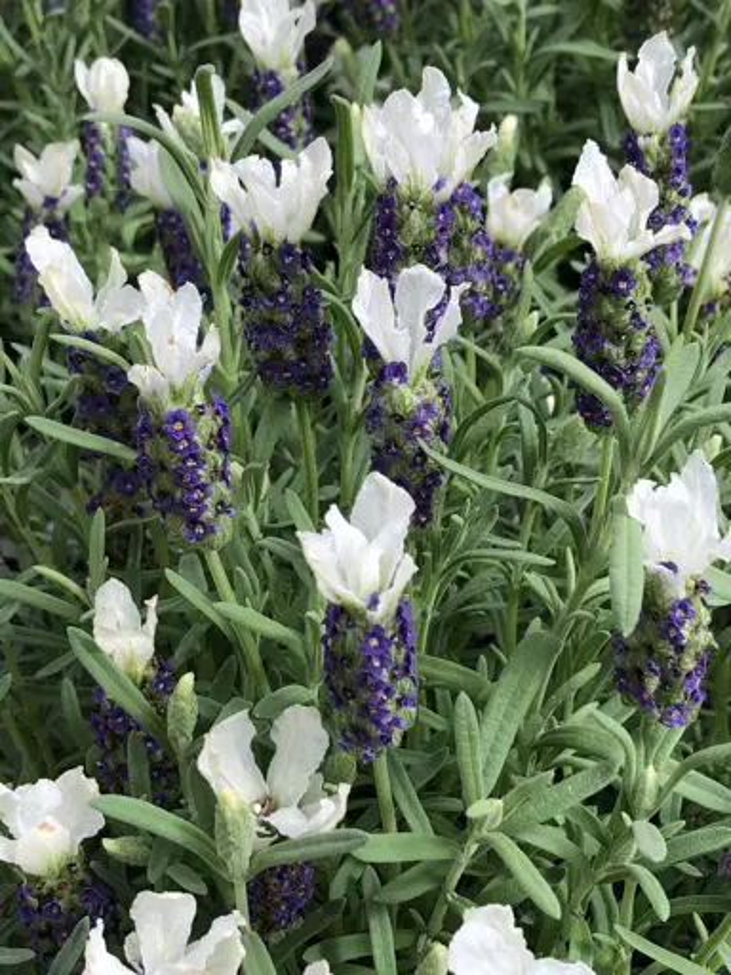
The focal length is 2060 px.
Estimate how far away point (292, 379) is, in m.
0.40
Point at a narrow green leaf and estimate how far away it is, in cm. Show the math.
Pixel: (526, 875)
Edges: (493, 833), (558, 918)
Size in the image = √((558 − 493)² + (918 − 833)²) = 107 px
True size ≈ 1.8 cm
Depth = focal length × true size / size in the image = 2060 × 1.8 / 107 = 34.7 cm
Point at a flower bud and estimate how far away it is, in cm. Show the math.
Pixel: (235, 835)
Edges: (229, 789), (238, 880)
Size in the image = √((238 − 229)² + (880 − 789)²) = 91 px
True size ≈ 1.5 cm
Depth = focal length × true size / size in the image = 2060 × 1.5 / 91 = 34.0 cm
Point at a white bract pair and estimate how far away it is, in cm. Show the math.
Pixel: (364, 551)
Edges: (351, 610), (381, 475)
Size in the image = √((381 − 351)² + (610 − 475)²) = 138 px
True size ≈ 2.2 cm
Depth = focal length × true size / size in the image = 2060 × 2.2 / 138 = 32.8 cm
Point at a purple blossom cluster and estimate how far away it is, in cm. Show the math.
Pixel: (107, 421)
Edges: (92, 332), (122, 517)
Size in the image = √((122 − 92)² + (517 − 332)²) = 187 px
True size ≈ 3.7 cm
Depth = focal length × true size / size in the image = 2060 × 3.7 / 187 = 40.8 cm
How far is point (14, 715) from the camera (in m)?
0.45
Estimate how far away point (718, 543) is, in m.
0.34
